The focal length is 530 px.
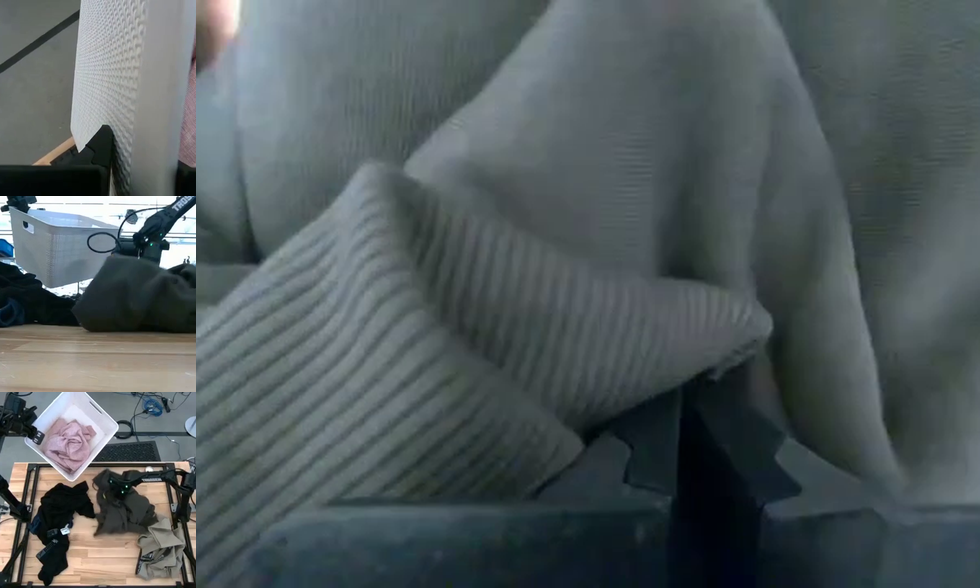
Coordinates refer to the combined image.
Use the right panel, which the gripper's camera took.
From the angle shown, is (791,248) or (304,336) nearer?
(304,336)

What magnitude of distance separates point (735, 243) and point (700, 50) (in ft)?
0.112

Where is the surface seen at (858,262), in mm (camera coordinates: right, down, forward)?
(57, -7, 108)

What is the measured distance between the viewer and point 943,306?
10.5 cm

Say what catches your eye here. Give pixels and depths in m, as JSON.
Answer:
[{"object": "ribbed cuff", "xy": [479, 376], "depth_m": 0.067}]

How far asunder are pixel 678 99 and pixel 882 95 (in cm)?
4.6

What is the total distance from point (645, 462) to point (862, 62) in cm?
9.1

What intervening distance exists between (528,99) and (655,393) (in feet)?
0.170

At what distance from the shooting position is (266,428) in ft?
0.215

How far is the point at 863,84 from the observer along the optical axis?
103mm

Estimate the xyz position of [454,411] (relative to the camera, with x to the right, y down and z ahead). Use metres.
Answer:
(-0.016, 0.014, 0.065)

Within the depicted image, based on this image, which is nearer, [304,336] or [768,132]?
[304,336]

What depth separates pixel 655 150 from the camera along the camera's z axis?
91mm

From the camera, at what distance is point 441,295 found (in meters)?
0.073

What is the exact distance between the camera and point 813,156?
100 millimetres

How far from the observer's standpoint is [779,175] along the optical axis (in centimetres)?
9.9

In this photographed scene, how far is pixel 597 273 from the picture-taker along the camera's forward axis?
78mm
